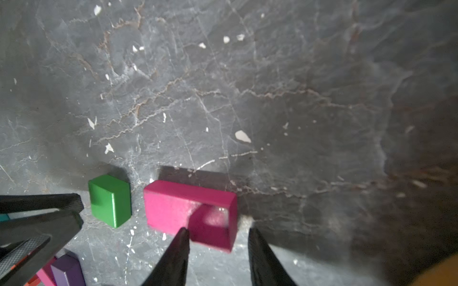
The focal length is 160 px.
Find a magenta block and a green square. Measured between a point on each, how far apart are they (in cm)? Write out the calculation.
Magenta block: pixel (199, 209), depth ≈ 9.2 cm
Green square: pixel (108, 190), depth ≈ 12.0 cm
Offset in the image plane ≈ 7.2 cm
Depth offset = 12.0 - 9.2 = 2.8 cm
Distance = √(offset in the image plane² + depth offset²) = √(7.2² + 2.8²) = 7.7 cm
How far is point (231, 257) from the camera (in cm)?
11.0
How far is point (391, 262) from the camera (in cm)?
7.6
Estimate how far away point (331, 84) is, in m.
0.07
